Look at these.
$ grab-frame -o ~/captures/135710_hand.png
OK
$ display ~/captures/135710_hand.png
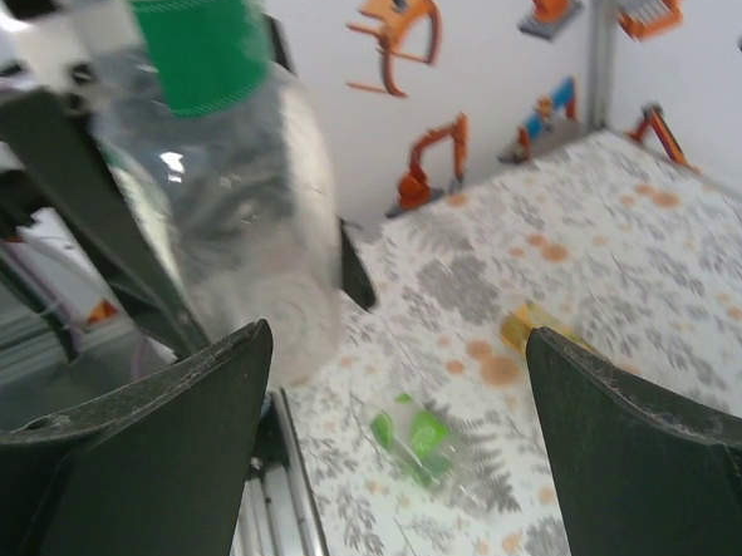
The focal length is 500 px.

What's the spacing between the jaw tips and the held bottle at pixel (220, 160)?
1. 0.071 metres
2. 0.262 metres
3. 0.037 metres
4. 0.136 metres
1. 0.071 metres

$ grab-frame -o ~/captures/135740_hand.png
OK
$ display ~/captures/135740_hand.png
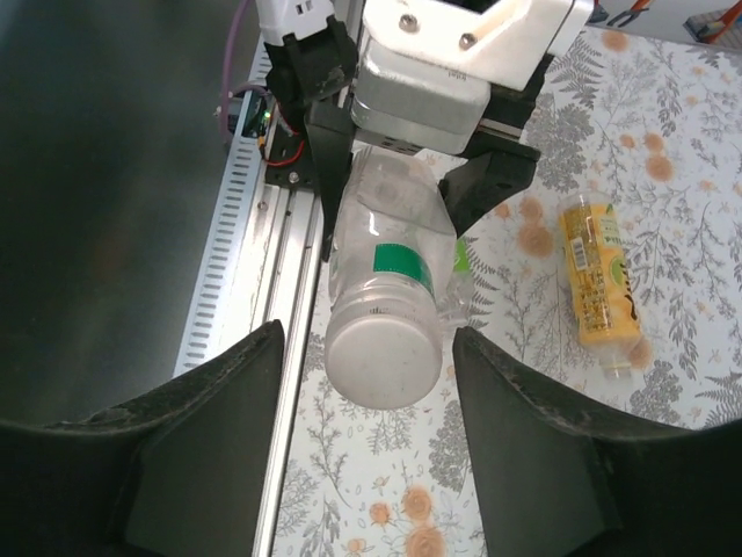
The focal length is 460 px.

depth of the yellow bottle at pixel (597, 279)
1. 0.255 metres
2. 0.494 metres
2. 0.494 metres

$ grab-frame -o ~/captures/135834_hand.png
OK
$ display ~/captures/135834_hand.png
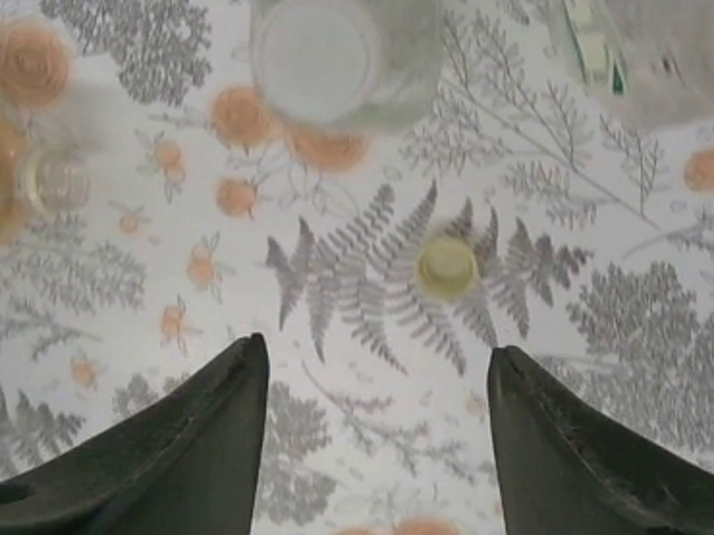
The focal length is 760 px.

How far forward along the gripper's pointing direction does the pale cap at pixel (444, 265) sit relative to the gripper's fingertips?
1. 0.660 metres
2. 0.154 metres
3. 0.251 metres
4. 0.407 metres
2. 0.154 metres

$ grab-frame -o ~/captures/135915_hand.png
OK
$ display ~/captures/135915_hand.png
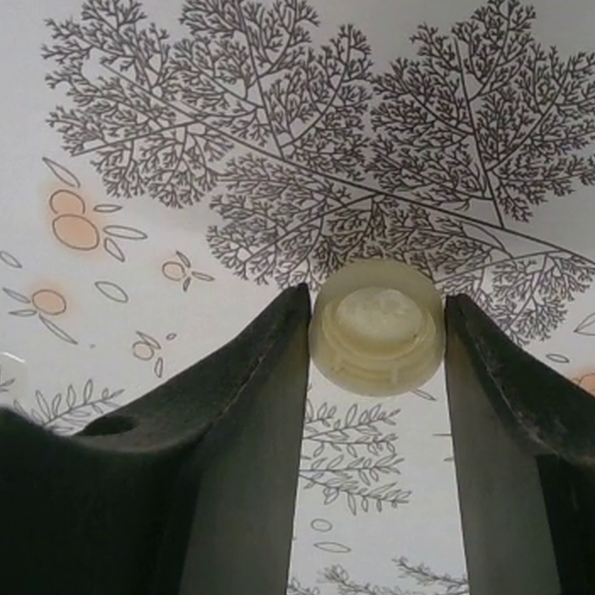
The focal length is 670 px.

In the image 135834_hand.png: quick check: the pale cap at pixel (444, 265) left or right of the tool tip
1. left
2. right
2. right

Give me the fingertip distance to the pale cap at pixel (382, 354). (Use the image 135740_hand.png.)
0.008 metres

